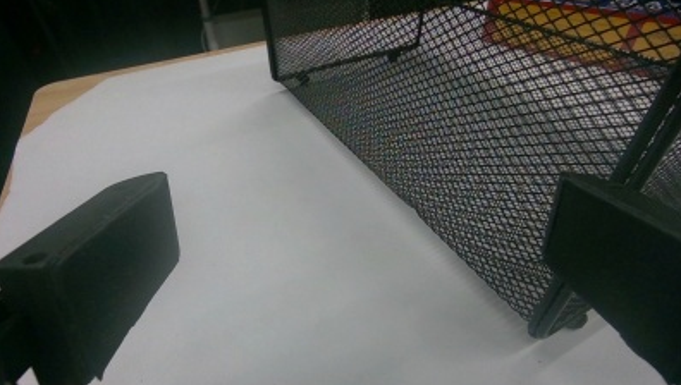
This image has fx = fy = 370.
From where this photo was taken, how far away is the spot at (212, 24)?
Approx. 1597 millimeters
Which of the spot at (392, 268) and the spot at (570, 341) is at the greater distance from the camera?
The spot at (392, 268)
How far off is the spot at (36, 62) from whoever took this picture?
Approx. 1193 millimeters
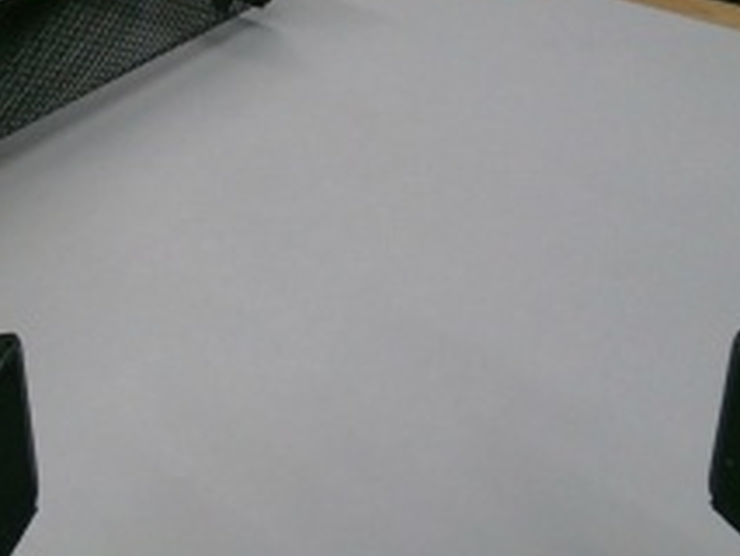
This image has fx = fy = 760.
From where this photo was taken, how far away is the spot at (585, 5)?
Approx. 398 millimeters
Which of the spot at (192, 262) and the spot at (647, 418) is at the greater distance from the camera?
The spot at (192, 262)
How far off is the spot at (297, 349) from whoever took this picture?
Approx. 221 millimeters
